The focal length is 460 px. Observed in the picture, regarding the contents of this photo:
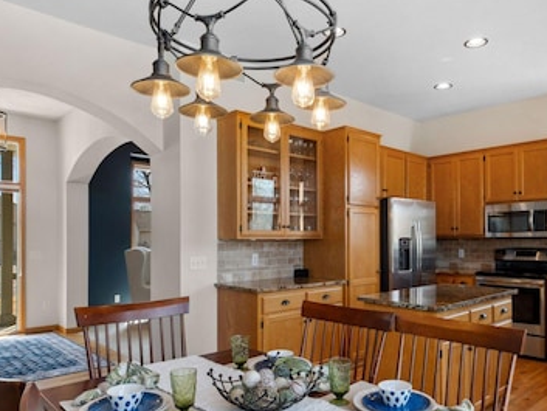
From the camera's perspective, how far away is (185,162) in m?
3.87

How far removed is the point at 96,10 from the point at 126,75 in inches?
20.9

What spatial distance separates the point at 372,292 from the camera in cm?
454

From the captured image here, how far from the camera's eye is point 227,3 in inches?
123

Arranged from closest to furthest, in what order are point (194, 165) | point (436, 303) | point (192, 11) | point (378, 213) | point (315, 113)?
point (315, 113), point (436, 303), point (192, 11), point (194, 165), point (378, 213)

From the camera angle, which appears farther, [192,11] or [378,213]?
[378,213]

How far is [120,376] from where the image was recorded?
165cm

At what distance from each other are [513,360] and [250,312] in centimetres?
241

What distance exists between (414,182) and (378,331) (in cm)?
382

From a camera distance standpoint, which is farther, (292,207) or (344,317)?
(292,207)

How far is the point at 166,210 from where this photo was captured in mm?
3998

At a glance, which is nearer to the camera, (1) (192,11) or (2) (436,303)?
(2) (436,303)

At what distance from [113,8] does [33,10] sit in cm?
54

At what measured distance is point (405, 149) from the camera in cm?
597

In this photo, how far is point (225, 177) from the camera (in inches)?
157

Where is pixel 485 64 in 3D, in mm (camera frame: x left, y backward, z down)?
(-1922, -4039, -1264)

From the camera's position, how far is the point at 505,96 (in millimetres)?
4941

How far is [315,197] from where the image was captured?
15.2ft

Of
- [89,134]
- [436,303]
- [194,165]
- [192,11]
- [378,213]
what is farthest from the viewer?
[89,134]

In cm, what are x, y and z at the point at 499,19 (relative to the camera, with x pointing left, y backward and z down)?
(-161, -318, -131)

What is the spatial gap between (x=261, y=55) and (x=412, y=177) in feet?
8.09

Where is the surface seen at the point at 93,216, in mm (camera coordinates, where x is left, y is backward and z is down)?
(2456, -6546, 171)

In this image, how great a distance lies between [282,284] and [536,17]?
277 cm
